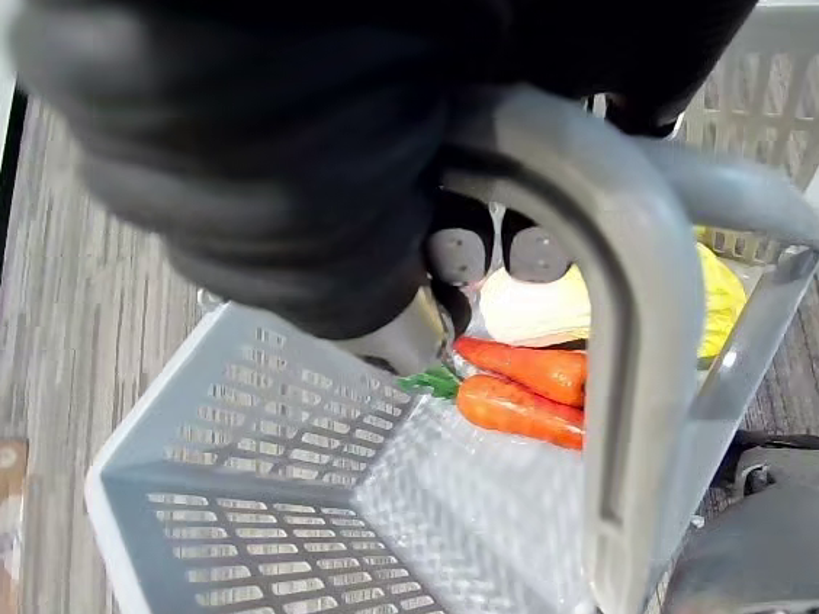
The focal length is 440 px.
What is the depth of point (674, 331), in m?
0.065
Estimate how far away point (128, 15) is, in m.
0.039
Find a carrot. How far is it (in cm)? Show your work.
Position in the image: (491, 402)
Edge pixels: (516, 435), (527, 389)
Apparent size = √((527 - 516)² + (435 - 389)²) = 47 px
Actual size ≈ 3.5 cm
Depth = focal length × actual size / apparent size = 440 × 3.5 / 47 = 32.8 cm
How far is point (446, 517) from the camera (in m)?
0.363
